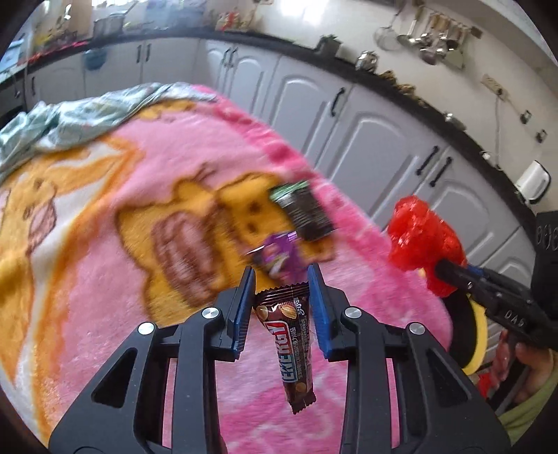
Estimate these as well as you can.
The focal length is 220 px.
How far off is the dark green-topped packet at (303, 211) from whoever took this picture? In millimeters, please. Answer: roughly 237 millimeters
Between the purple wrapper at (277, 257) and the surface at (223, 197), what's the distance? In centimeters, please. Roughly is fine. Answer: roughly 9 centimeters
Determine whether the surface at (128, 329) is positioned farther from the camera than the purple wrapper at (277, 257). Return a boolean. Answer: false
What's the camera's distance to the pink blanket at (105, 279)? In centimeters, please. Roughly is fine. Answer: roughly 13 centimeters
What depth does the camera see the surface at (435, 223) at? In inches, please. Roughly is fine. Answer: roughly 6 inches
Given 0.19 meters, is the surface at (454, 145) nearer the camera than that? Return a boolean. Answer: false
